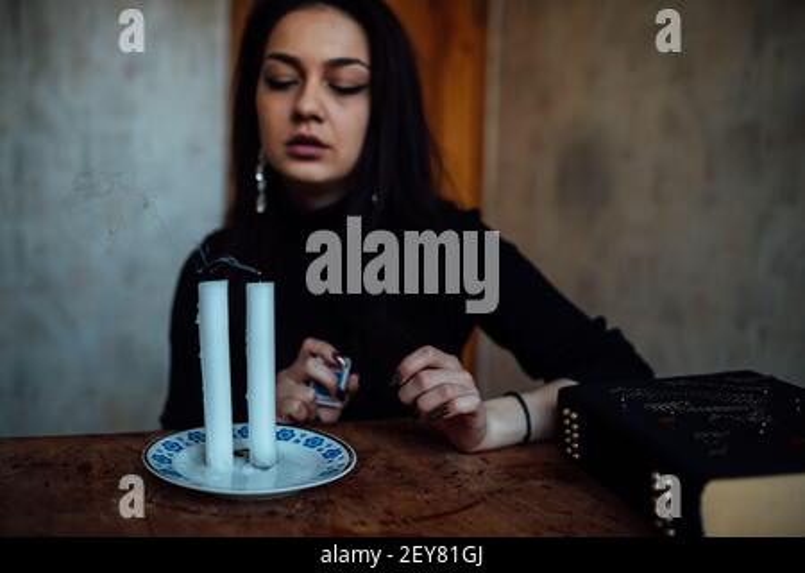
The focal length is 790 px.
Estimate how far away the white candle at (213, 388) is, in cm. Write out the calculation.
Edge pixels: (211, 280), (217, 470)
Actual size ≈ 16.4 cm
Apparent size = √((217 - 211)² + (470 - 280)²) = 190 px
Distance = focal length × actual size / apparent size = 790 × 16.4 / 190 = 68.2 cm
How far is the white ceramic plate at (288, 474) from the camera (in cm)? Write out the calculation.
Edge pixels: (142, 459), (357, 459)
Actual size ≈ 20.2 cm
Apparent size = 357 - 142 = 215 px
Distance = focal length × actual size / apparent size = 790 × 20.2 / 215 = 74.2 cm
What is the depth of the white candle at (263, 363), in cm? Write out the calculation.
Edge pixels: (259, 281), (262, 467)
Actual size ≈ 16.4 cm
Apparent size = √((262 - 259)² + (467 - 281)²) = 186 px
Distance = focal length × actual size / apparent size = 790 × 16.4 / 186 = 69.7 cm
